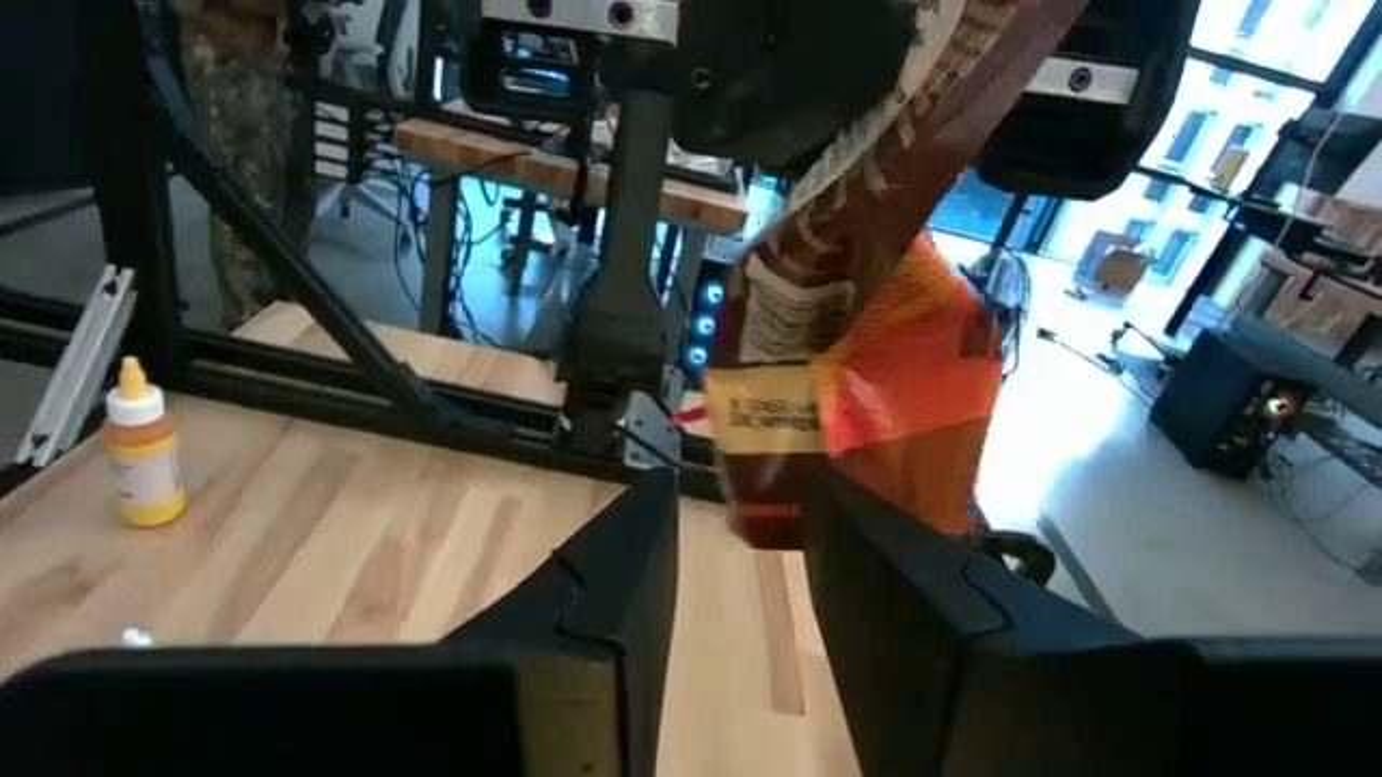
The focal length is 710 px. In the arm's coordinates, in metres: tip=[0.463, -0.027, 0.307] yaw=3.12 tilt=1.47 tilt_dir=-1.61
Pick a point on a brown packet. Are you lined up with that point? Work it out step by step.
Brown packet: pixel (866, 324)
Where the gripper would land if lowered straight down: (755, 503)
Gap right in the picture ≈ 0.011 m
Gap up in the picture ≈ 0.010 m
Picture right, in the arm's axes = (cos(yaw), sin(yaw)) = (cos(3.12), sin(3.12)) = (-1.000, 0.022)
Picture up, in the arm's axes = (-sin(yaw), cos(yaw)) = (-0.022, -1.000)
Move = gap right × picture right + gap up × picture up = 0.011 × (-1.000, 0.022) + 0.010 × (-0.022, -1.000) = (-0.011, -0.010) m
New position = tip + move = (0.463, -0.027) + (-0.011, -0.010) = (0.452, -0.037) m
Distance to move = √((-0.011)² + (-0.010)²) = 0.015 m
Lined up (within 0.02 m)? 0.015 < 0.02, so yes
